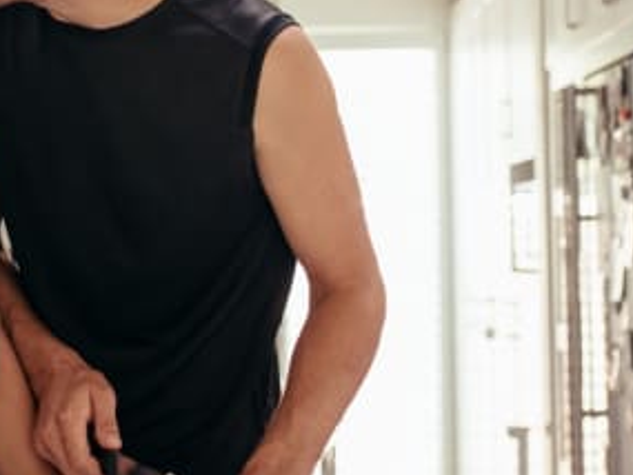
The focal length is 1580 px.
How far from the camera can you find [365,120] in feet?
25.0

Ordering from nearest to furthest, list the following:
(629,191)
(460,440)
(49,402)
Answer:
(49,402) → (629,191) → (460,440)

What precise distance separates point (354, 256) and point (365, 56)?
606cm

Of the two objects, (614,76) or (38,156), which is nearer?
(38,156)

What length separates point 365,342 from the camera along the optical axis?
62.5 inches

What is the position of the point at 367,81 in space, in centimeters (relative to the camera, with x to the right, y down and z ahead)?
(25, -75, 759)

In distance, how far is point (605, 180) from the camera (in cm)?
431

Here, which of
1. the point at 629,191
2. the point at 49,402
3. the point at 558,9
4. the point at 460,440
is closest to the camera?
the point at 49,402

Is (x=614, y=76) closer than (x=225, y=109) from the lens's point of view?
No

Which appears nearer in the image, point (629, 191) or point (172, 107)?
point (172, 107)

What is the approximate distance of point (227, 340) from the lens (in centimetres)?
165

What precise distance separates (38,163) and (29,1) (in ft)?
0.54

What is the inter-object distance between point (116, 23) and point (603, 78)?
121 inches

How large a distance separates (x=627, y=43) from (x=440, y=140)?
319 cm

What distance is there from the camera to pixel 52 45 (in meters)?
1.60

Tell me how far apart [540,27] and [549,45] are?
0.38ft

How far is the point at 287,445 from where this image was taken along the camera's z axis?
1.50 meters

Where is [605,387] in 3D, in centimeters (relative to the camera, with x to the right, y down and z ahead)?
(78, 40, 433)

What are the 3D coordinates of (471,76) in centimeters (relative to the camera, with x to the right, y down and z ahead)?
(69, -71, 699)

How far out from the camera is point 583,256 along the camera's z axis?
462cm

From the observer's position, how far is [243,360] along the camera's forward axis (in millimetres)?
1675

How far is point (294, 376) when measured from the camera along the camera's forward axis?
159 cm

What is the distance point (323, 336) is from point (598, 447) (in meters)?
2.97
